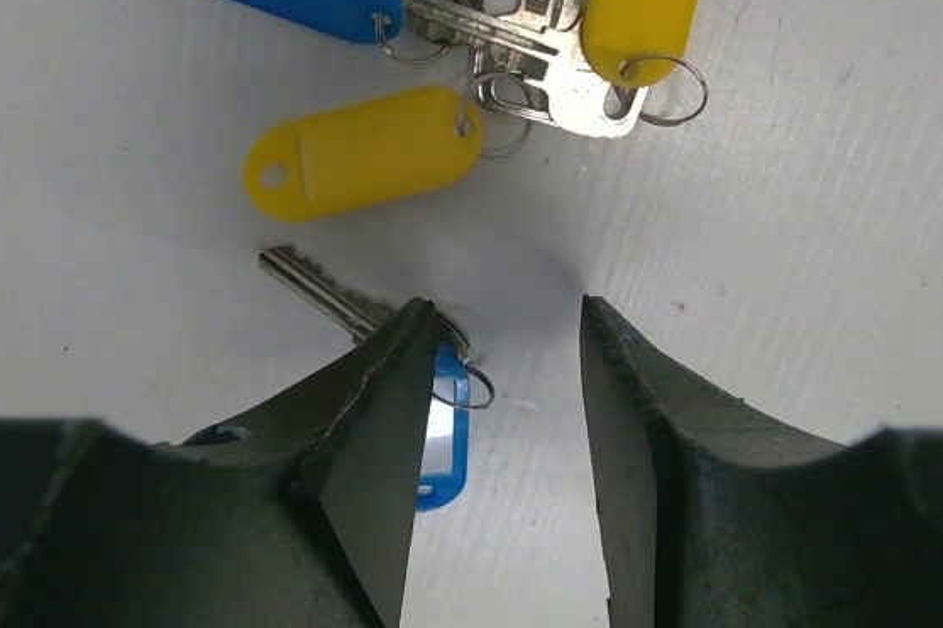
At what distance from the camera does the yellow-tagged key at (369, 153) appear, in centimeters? I'd say 13.2 cm.
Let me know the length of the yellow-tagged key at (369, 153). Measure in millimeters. Roughly 48 mm at its longest.
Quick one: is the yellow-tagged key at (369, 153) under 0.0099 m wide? nope
